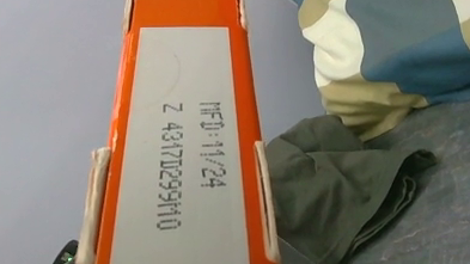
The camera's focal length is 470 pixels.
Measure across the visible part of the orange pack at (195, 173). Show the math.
Physical size: about 3.0 cm
Edges: (91, 174), (267, 173)
Size in the image = sqrt((267 - 91)^2 + (174 - 173)^2) = 176 px
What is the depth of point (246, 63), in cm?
9.9
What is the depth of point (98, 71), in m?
0.871
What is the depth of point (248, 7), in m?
0.967
